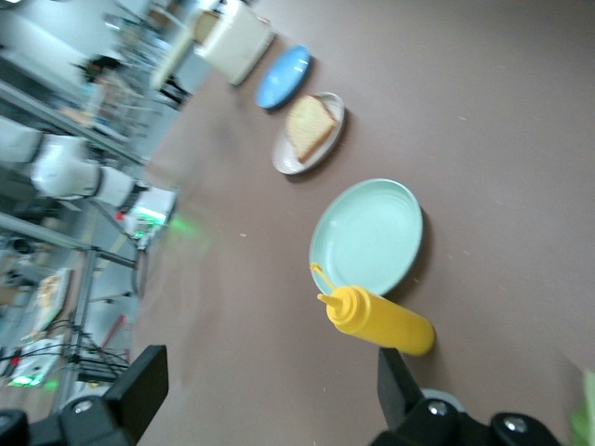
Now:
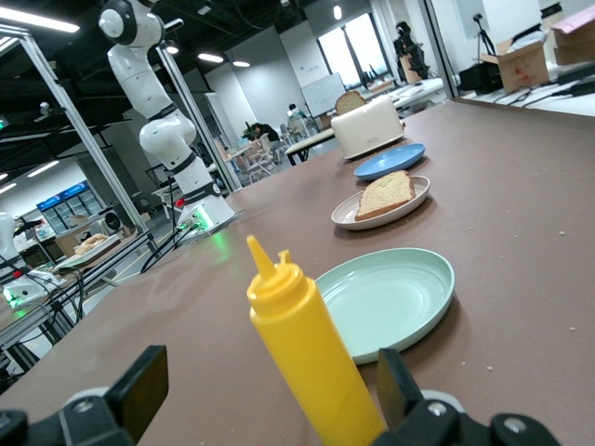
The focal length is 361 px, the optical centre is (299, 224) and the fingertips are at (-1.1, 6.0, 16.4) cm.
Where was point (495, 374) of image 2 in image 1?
[472, 255]
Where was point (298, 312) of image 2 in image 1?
[370, 315]
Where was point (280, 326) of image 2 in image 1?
[365, 328]
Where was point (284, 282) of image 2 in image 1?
[352, 306]
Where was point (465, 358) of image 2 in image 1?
[449, 252]
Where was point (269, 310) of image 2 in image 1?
[356, 325]
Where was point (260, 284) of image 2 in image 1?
[339, 314]
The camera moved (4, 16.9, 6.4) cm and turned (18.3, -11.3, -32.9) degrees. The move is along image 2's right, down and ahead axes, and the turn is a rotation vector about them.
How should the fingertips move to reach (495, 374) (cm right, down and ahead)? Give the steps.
Match in image 1: (472, 255)
Lens distortion: small
Corrected for the turn = (472, 255) rotated by (-18.3, 11.3, 32.9) degrees = (502, 527)
Parallax in y = 527 - 374 = 153 px
Pixels from centre = 527 - 224 = 303 px
Depth = (focal length * move down - pixels from centre * move ahead) / parallax = (361 * 16.9 - 303 * 6.4) / 153 = (6100.9 - 1939.2) / 153 = 4161.7 / 153 = 27.2 cm
Right of the camera ≈ 15.0 cm
Down from the camera ≈ 11.5 cm
Offset = (right, down, depth) - fingertips = (15.0, 11.5, 27.2) - (-1.1, 6.0, 16.4) = (16.1, 5.5, 10.8) cm
Is that point where the fingertips would close? no
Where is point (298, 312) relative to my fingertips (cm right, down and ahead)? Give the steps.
Match in image 1: (370, 315)
Lens distortion: small
Corrected for the turn = (370, 315) rotated by (-18.3, 11.3, 32.9) degrees = (349, 510)
Parallax in y = 510 - 312 = 198 px
Pixels from centre = 510 - 224 = 286 px
Depth = (focal length * move down - pixels from centre * move ahead) / parallax = (361 * 16.9 - 286 * 6.4) / 198 = (6100.9 - 1830.4) / 198 = 4270.5 / 198 = 21.6 cm
Right of the camera = (x - centre x) * depth / focal length = (298 - 299) * 21.6 / 361 = -0.1 cm
Down from the camera = (y - centre y) * depth / focal length = (312 - 224) * 21.6 / 361 = 5.3 cm
Offset = (right, down, depth) - fingertips = (-0.1, 5.3, 21.6) - (-1.1, 6.0, 16.4) = (1.0, -0.7, 5.2) cm
Is that point where the fingertips would close? no
